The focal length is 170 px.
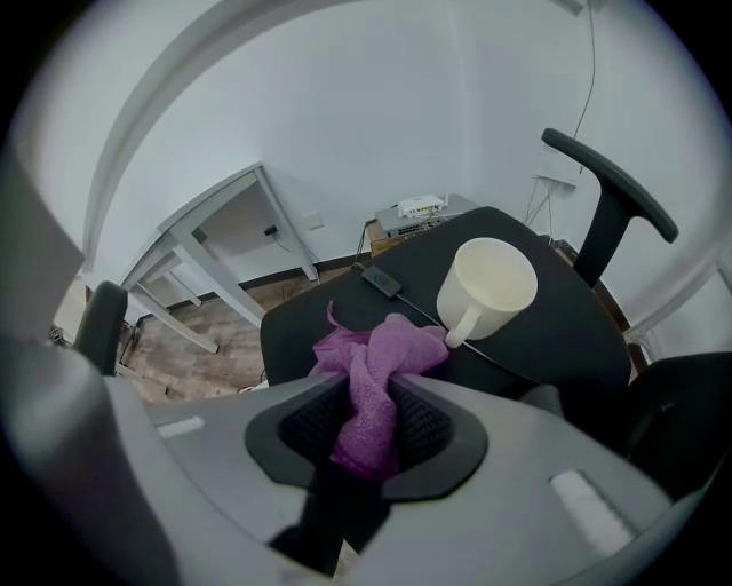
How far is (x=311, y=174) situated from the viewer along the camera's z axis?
0.691 metres

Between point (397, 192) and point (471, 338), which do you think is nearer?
point (471, 338)

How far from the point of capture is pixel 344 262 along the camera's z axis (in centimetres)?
109.5

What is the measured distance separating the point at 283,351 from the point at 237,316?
1.250 metres

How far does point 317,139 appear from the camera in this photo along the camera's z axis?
1.883 feet

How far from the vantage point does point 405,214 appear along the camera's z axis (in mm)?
650

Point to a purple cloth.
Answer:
[383,350]

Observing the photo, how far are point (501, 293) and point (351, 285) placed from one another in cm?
19.8

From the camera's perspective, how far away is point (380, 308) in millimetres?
220

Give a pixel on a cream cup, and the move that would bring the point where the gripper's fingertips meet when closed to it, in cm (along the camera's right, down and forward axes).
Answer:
(488, 286), offset (15.2, -5.6, 7.9)

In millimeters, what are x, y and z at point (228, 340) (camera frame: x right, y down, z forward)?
(-975, 353, 975)

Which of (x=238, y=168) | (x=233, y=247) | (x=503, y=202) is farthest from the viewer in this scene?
(x=233, y=247)

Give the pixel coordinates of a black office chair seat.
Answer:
[572, 333]

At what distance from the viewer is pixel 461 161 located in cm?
64.3

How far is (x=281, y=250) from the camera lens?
3.234 feet

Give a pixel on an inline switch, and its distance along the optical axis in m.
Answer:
(376, 279), 0.238 m

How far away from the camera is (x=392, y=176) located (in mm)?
717

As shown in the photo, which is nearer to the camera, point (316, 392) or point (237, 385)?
point (316, 392)

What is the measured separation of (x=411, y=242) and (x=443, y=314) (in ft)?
0.526

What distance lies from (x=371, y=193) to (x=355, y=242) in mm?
298

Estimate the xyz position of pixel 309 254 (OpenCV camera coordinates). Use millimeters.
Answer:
(-375, -219, 1038)

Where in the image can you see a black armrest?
[606, 202]
